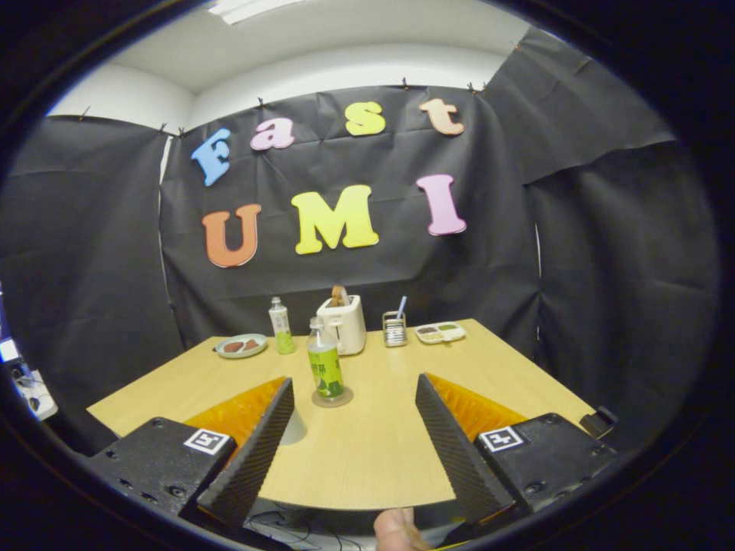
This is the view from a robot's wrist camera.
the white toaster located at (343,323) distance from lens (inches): 27
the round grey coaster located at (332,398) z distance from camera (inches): 18
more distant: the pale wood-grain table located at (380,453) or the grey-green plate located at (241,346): grey-green plate
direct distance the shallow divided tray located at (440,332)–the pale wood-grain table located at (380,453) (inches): 21
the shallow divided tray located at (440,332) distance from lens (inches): 30
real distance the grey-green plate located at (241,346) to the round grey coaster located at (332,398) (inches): 20
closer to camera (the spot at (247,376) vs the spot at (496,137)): spot at (247,376)
